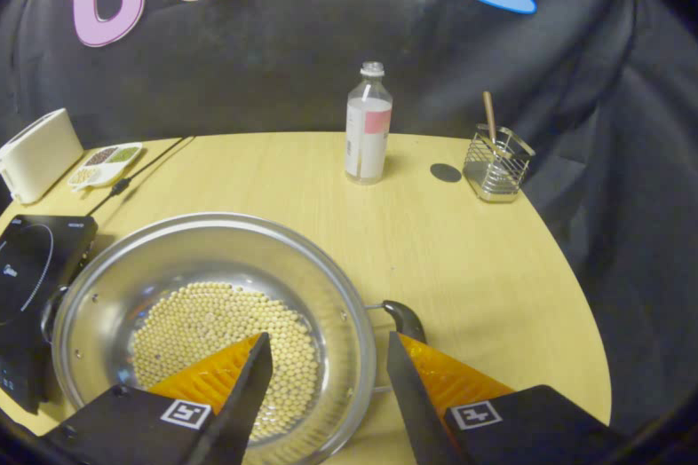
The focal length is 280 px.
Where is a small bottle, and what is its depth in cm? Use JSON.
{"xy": [370, 100], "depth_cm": 31.8}
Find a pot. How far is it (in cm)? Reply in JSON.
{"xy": [204, 247], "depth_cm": 25.1}
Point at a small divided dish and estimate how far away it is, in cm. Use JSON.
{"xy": [109, 161], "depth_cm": 45.7}
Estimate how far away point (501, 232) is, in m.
0.327
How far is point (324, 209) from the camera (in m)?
0.368
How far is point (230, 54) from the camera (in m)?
0.401
